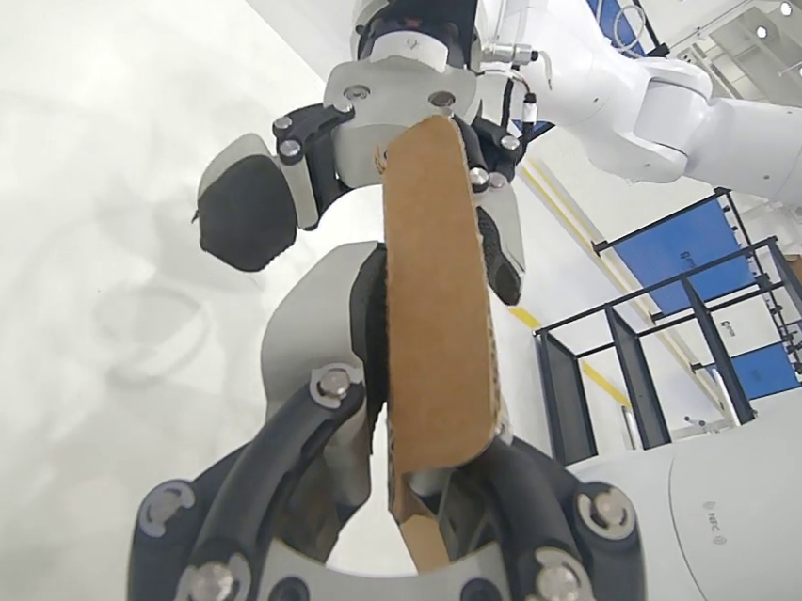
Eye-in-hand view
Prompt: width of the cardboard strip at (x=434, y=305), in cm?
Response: about 2.3 centimetres

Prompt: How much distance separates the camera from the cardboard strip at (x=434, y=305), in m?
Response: about 0.098 metres

